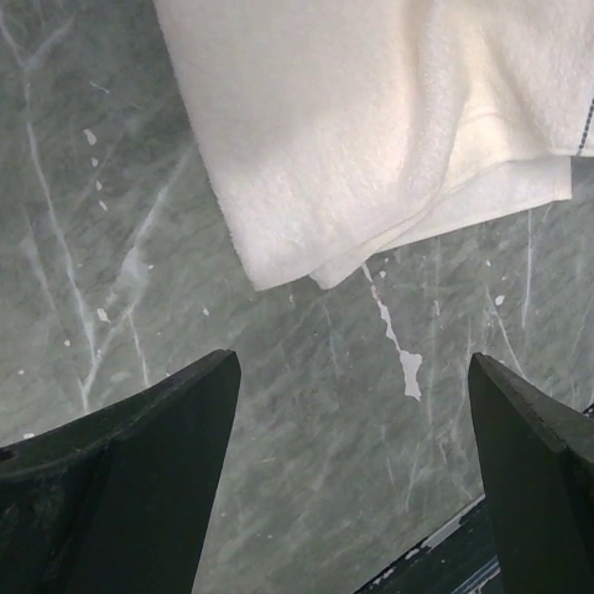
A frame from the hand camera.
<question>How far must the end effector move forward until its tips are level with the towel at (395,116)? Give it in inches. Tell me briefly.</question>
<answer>Still 6.7 inches.</answer>
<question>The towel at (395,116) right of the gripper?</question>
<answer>yes</answer>
